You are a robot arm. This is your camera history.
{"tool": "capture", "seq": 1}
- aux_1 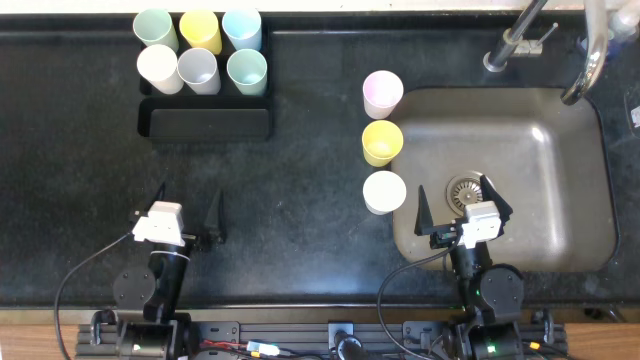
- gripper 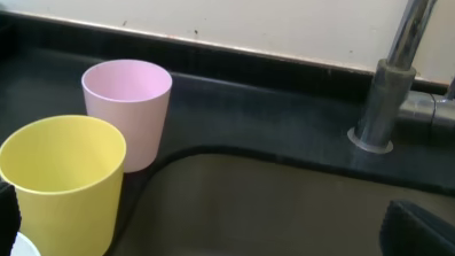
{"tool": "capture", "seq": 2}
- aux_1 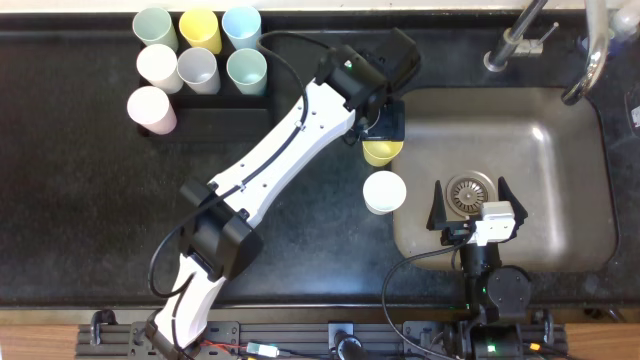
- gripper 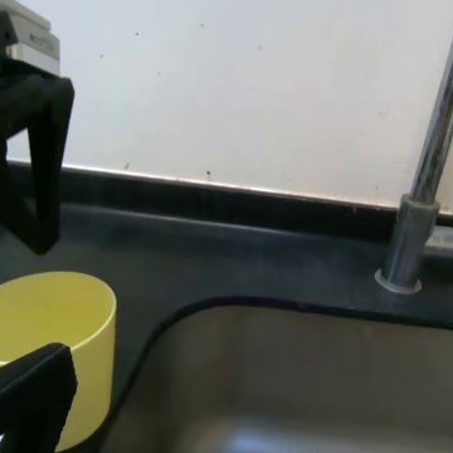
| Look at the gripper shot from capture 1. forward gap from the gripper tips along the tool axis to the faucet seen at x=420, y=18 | 27.2 cm. |
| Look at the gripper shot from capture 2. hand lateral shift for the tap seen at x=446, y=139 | Right 14.7 cm. |
